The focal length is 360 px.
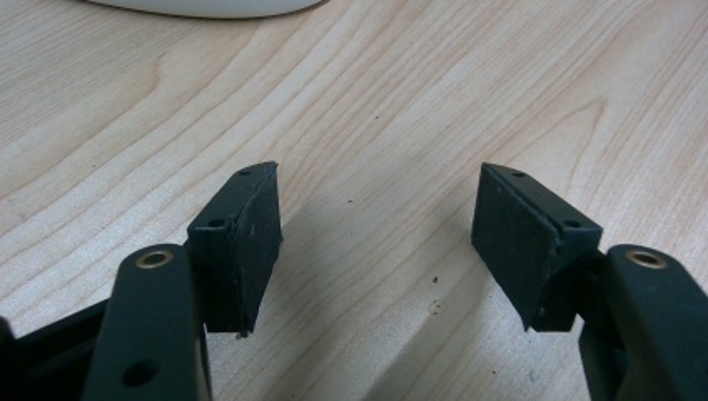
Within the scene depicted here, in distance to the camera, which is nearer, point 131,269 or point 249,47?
point 131,269

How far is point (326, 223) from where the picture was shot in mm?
108

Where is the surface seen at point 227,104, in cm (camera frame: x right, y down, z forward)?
(-4.4, -3.3, 12.7)

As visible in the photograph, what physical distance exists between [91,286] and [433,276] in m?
0.095

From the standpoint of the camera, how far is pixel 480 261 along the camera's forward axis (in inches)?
4.08

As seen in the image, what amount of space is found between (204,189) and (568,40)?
0.149 m

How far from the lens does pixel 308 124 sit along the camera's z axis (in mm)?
123

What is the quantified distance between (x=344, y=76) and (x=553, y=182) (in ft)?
0.264

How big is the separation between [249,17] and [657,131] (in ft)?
0.516

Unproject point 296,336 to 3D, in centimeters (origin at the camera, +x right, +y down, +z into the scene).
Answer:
(-1.5, 3.6, 9.4)

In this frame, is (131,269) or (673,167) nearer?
(131,269)

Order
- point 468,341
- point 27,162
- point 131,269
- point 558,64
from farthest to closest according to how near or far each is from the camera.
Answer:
point 558,64, point 27,162, point 468,341, point 131,269

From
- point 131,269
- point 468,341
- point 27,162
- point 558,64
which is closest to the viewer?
point 131,269

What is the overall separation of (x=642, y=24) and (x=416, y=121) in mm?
111

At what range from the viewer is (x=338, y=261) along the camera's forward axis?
0.337 feet

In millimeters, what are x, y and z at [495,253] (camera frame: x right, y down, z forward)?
(34, 13, 87)

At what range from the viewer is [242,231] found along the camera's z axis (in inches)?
2.77

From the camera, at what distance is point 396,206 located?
4.36 inches

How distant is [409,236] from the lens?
107 mm

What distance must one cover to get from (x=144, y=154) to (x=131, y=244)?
31 mm

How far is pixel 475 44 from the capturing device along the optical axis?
0.142 meters

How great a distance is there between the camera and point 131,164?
116 millimetres

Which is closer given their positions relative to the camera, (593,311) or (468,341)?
(593,311)
